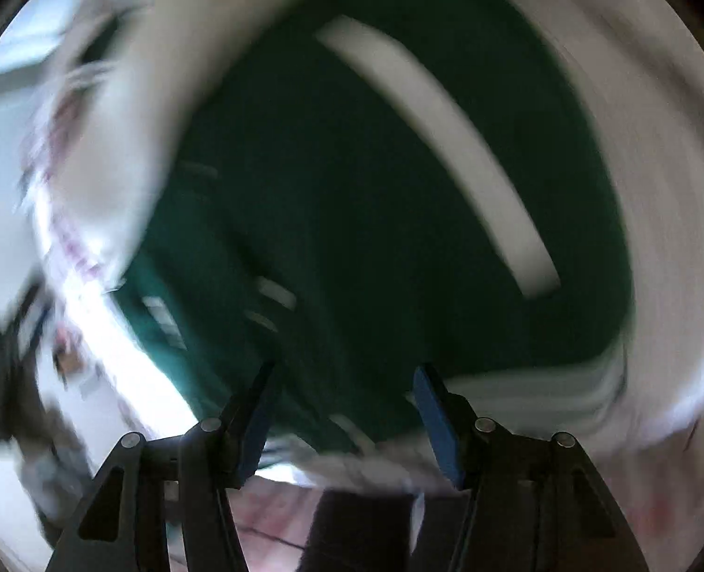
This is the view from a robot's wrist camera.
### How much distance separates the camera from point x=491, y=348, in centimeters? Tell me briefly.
Estimated at 9.6cm.

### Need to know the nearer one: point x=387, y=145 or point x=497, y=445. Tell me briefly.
Going with point x=497, y=445.

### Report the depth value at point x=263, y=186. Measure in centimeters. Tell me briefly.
Looks like 9.7cm.

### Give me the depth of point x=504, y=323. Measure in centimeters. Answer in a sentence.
Its depth is about 9.1cm.

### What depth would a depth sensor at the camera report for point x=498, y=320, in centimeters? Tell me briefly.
9.1cm.

